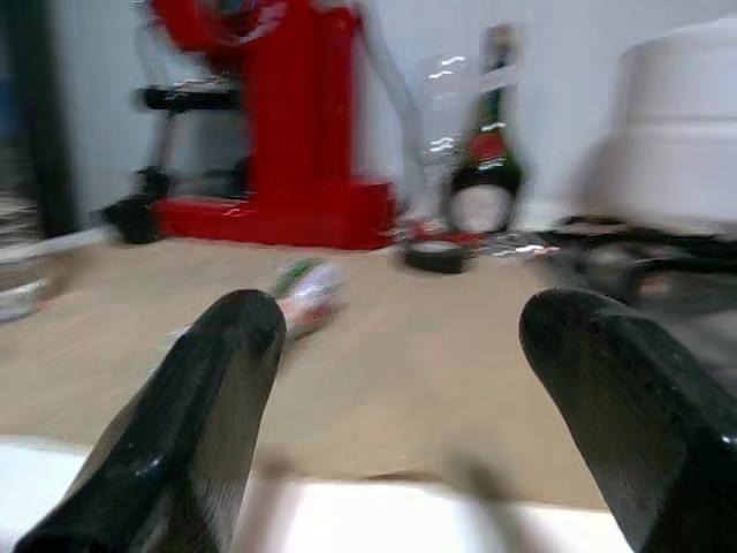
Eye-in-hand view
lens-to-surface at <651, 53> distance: 0.431 m
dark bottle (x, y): <489, 126>
